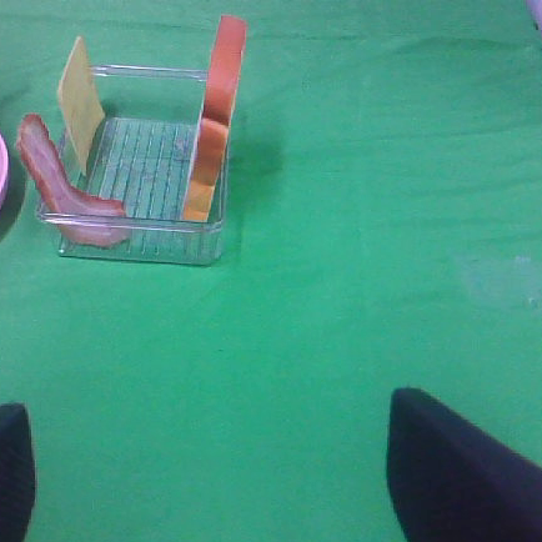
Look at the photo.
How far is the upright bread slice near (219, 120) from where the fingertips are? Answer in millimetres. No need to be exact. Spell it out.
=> Three hundred twenty-four millimetres
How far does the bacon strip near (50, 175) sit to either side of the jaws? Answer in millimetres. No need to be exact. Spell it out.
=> Left one hundred millimetres
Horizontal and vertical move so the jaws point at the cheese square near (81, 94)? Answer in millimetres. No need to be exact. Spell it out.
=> Left eighty-nine millimetres and up twenty-nine millimetres
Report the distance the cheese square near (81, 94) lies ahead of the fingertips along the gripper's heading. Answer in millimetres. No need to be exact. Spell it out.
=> Four hundred thirty-seven millimetres
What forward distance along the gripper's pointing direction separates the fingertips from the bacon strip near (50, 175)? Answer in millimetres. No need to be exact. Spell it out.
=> Three hundred forty-three millimetres
